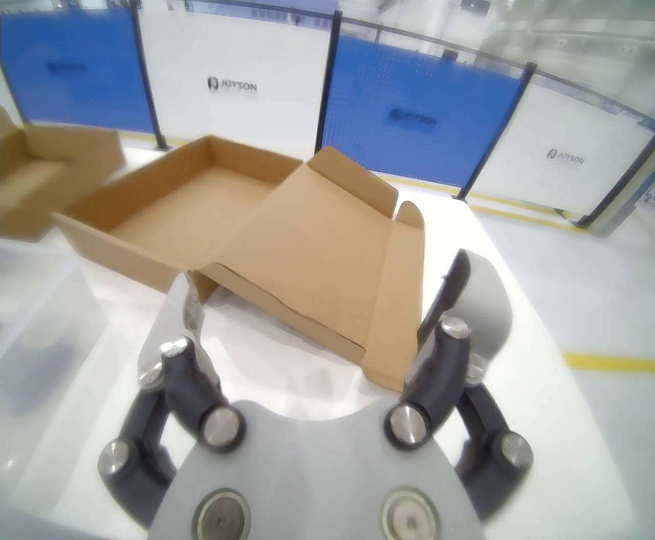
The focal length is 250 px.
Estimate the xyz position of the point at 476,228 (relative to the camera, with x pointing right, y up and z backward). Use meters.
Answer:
(0.342, 0.072, -0.523)

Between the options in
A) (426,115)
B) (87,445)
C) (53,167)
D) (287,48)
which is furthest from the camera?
(426,115)

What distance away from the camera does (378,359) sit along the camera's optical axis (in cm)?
27.8

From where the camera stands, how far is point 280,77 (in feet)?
6.155

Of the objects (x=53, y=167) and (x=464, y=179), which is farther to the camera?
(x=464, y=179)

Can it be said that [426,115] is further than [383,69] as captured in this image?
Yes

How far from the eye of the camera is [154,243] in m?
0.358

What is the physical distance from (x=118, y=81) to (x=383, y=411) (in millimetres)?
2990

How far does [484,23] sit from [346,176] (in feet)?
7.081

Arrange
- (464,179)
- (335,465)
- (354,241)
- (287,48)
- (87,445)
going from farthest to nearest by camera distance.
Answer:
(464,179) > (287,48) > (354,241) > (87,445) > (335,465)

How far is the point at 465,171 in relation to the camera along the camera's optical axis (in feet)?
7.649

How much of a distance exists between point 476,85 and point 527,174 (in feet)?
3.642

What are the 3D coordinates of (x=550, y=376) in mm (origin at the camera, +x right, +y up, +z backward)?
(302, -151, -297)

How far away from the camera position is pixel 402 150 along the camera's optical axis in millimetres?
2217

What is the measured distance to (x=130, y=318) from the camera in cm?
27.6

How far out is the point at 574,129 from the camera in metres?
1.979

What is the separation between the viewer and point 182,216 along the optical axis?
40.7 centimetres

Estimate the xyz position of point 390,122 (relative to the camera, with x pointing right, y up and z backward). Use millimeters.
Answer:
(596, 1182, -2051)

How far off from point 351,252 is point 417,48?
213.6 centimetres

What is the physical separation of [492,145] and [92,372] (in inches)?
112.68

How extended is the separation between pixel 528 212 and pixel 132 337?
3483 mm

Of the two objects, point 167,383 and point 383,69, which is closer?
point 167,383

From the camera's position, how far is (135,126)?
221.6cm
